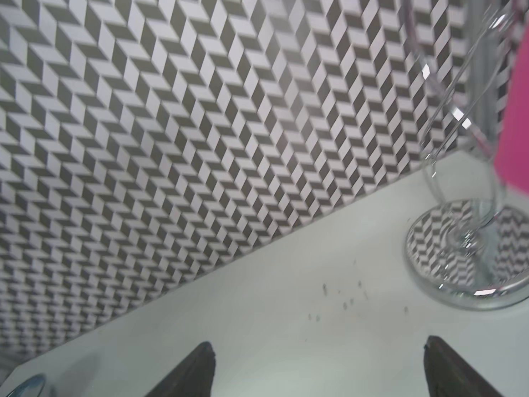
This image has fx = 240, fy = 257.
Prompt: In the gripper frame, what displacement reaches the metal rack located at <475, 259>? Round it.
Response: right by 20 cm, then down by 8 cm, then forward by 16 cm

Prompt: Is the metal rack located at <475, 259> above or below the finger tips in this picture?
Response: above

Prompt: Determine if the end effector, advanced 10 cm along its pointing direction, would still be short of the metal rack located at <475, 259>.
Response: yes

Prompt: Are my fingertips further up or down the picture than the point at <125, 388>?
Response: up

